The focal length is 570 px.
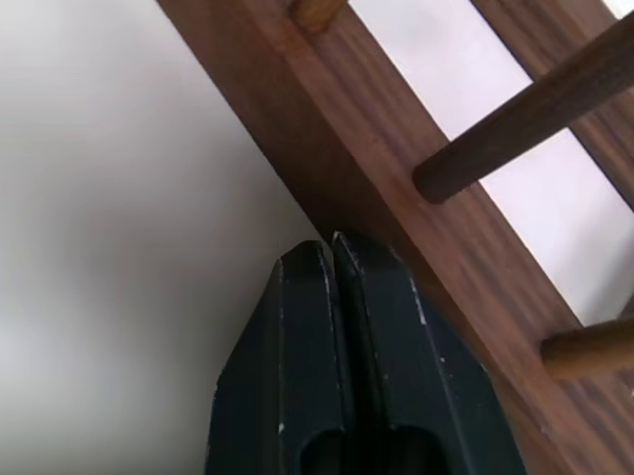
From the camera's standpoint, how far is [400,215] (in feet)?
0.31

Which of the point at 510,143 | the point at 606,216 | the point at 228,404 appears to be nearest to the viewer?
the point at 228,404

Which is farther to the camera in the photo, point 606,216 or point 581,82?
point 606,216

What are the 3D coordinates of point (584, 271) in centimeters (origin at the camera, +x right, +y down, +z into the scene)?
(6.3, 0.8, 13.9)

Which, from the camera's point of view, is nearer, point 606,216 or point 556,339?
point 556,339

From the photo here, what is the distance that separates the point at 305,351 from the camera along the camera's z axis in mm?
65

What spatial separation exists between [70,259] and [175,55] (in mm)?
46

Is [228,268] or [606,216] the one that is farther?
[606,216]

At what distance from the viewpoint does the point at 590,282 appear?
0.14 metres

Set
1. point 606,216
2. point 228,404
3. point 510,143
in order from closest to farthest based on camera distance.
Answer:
point 228,404 < point 510,143 < point 606,216

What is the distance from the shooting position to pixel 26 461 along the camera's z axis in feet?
0.24

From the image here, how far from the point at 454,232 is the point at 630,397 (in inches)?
1.71

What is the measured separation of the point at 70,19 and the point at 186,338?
0.06 m

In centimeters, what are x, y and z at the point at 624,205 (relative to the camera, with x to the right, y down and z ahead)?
(8.2, -0.9, 15.7)

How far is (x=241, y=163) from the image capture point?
0.11m

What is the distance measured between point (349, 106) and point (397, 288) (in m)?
0.04

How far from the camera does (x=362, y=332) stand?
67mm

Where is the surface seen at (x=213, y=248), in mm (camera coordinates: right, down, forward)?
(-18, 2, 97)

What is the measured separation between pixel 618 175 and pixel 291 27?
10.6cm

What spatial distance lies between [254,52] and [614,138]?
0.11 meters

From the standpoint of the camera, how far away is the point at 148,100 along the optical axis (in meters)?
0.10

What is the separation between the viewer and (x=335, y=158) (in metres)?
0.10

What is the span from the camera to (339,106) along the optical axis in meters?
0.10
